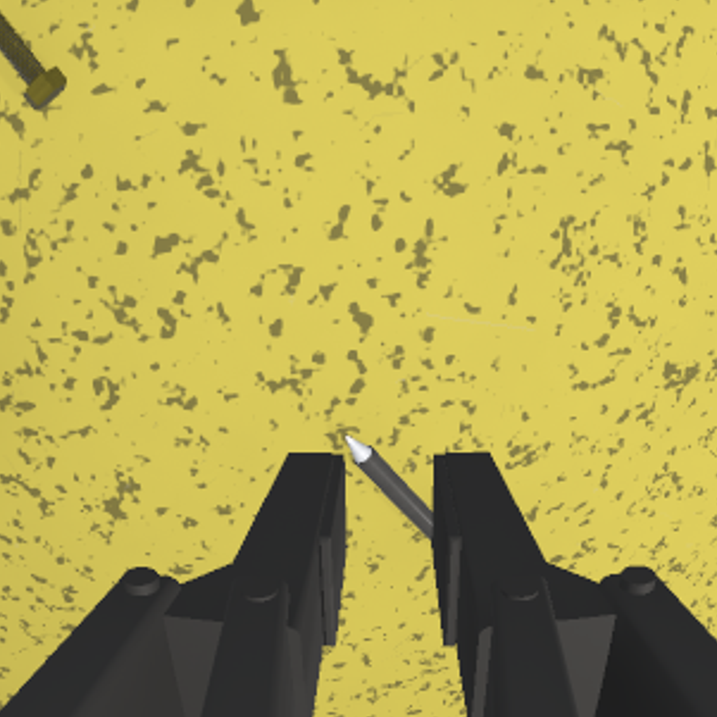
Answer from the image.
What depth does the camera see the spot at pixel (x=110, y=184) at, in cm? About 18.9 centimetres from the camera.
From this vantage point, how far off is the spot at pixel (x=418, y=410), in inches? The spot at pixel (x=418, y=410) sits about 9.5 inches away.
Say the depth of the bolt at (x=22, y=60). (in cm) 16.0 centimetres, roughly.
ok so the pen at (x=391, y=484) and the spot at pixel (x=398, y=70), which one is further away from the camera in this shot The pen at (x=391, y=484) lies farther out.
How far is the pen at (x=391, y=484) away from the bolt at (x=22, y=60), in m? Around 0.193 metres, point to point.
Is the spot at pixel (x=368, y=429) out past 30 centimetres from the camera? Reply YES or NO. NO
